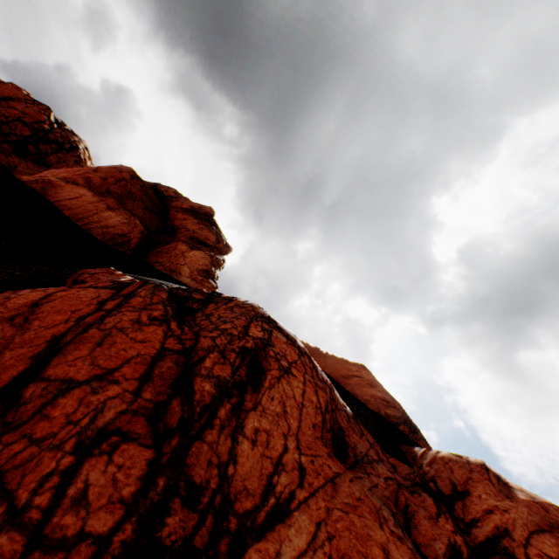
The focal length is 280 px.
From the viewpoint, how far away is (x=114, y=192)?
1727cm

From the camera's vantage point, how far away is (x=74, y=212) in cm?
1503

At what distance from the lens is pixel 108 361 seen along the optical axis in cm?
344

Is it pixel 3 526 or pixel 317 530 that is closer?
pixel 3 526

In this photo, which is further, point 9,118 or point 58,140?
point 58,140

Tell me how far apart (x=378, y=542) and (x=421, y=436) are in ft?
21.6

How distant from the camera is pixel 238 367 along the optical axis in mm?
4016

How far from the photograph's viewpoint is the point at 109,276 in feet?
21.1

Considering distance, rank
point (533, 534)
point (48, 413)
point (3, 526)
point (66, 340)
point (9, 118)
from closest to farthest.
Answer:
point (3, 526), point (48, 413), point (66, 340), point (533, 534), point (9, 118)

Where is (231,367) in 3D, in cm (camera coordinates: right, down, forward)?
(-68, 123, 390)

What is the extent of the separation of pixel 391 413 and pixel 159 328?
7.20m

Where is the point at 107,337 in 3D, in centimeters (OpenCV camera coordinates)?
(-230, 78, 374)

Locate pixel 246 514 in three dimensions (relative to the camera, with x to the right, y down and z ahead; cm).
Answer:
(-36, 258, 307)

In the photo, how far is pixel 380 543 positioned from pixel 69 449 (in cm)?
348

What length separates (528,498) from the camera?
4680 mm

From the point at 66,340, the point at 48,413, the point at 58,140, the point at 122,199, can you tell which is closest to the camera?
the point at 48,413

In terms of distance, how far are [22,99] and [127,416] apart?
137ft

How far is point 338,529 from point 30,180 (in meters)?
19.6

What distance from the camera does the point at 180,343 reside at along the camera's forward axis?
3.91 meters

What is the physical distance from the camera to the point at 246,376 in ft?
13.4

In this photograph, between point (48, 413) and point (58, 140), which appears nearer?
point (48, 413)

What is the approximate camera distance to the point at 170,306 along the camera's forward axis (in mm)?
4621

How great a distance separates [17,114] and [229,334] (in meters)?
37.1
